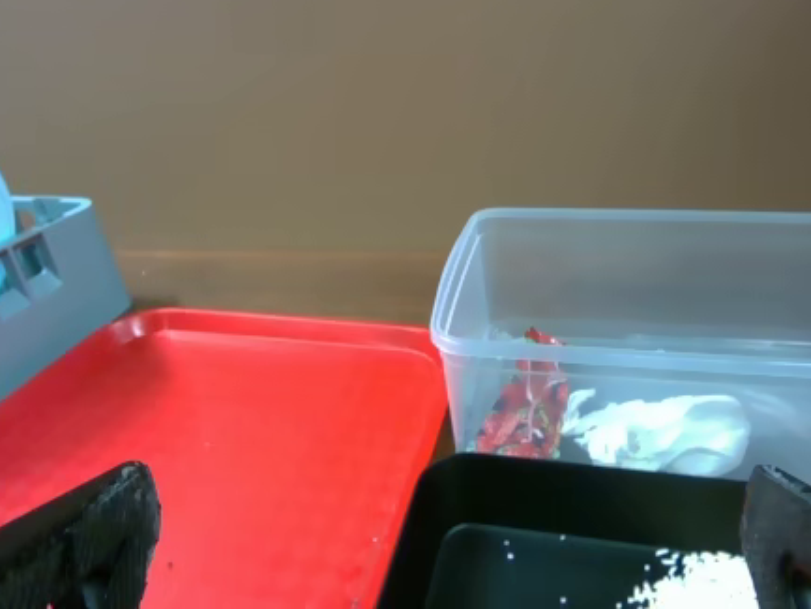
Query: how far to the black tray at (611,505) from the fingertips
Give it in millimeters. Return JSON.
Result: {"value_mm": 232}
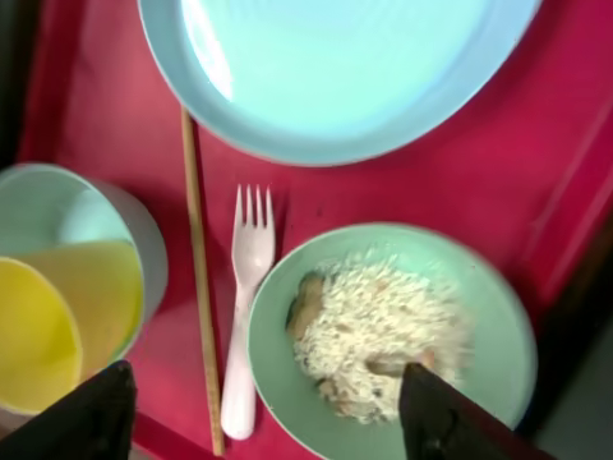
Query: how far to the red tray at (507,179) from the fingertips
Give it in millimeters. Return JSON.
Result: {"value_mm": 161}
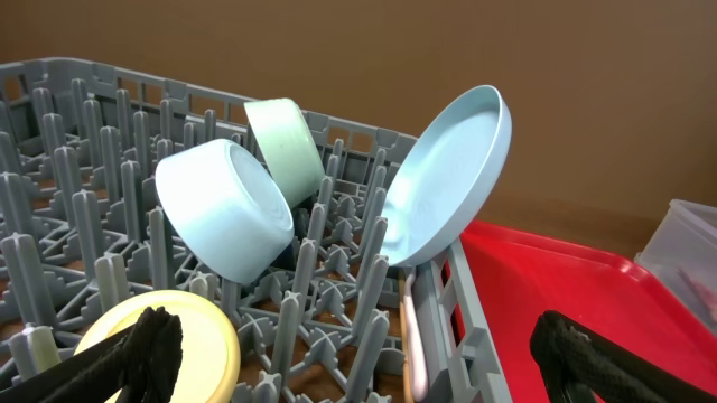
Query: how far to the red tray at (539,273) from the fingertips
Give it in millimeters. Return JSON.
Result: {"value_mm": 415}
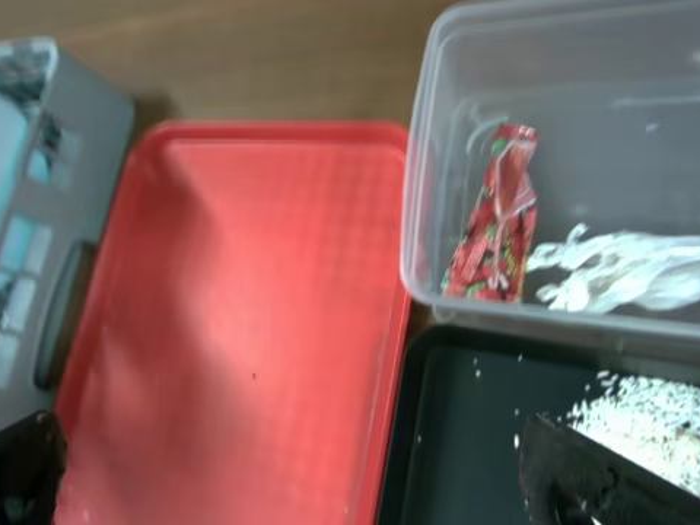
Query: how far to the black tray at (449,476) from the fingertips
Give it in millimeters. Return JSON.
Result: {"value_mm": 264}
